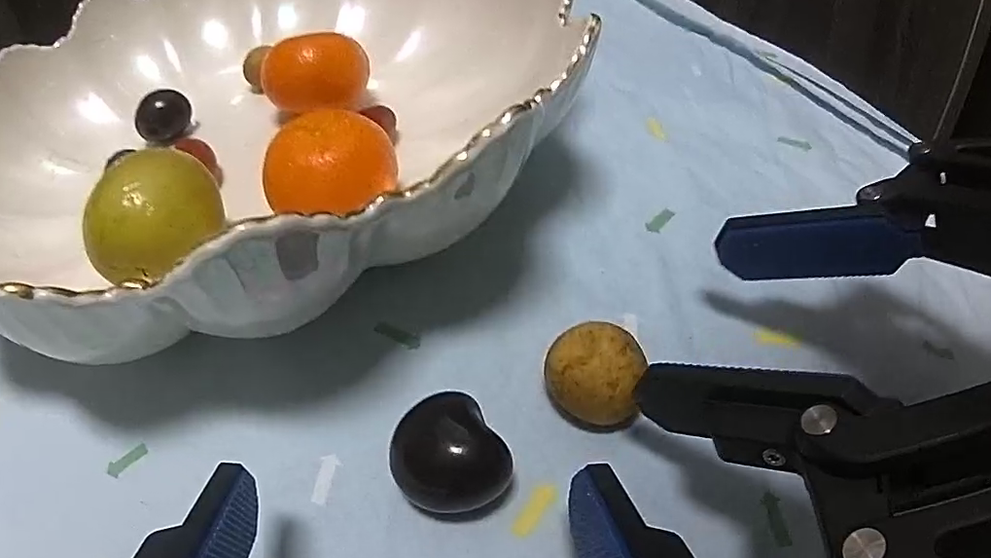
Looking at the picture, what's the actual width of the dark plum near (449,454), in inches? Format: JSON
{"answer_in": 1.0}
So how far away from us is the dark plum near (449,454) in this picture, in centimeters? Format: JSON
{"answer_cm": 13.0}
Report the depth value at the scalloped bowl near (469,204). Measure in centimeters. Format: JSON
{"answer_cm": 14.5}
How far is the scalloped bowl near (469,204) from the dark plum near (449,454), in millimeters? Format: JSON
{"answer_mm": 60}
